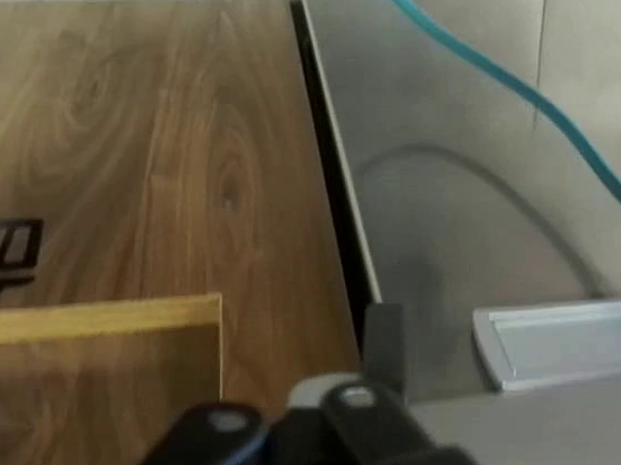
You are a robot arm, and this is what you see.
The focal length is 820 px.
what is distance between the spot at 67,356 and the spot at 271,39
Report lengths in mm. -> 414
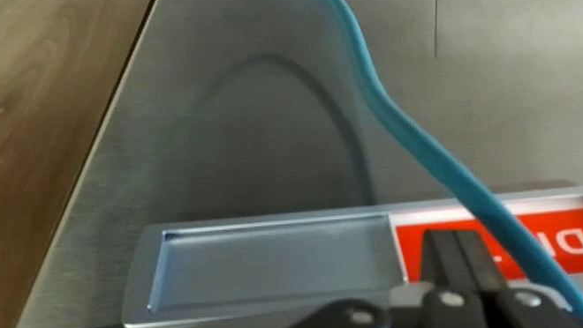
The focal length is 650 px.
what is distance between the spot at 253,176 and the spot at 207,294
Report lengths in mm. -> 81
